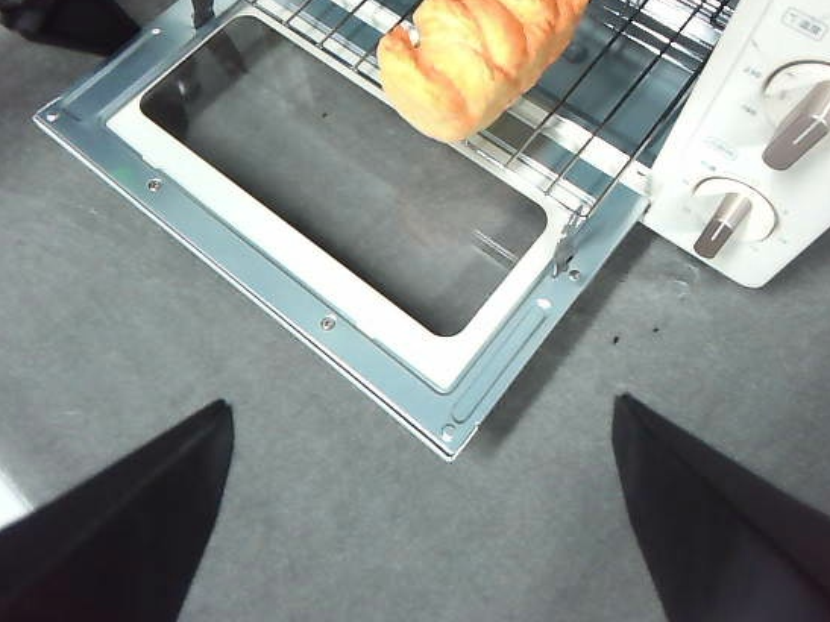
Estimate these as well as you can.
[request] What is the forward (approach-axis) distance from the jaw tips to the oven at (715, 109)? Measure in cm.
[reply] approximately 16.3 cm
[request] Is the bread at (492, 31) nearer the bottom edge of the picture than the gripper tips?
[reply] no
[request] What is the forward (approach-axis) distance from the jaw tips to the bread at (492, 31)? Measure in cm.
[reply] approximately 20.4 cm
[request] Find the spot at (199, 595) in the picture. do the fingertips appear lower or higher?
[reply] higher
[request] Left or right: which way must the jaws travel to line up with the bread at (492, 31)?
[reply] right
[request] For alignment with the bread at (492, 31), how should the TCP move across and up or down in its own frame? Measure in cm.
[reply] right by 3.0 cm, up by 5.6 cm
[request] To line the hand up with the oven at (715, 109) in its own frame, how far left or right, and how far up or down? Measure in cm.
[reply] right by 11.2 cm, up by 2.9 cm
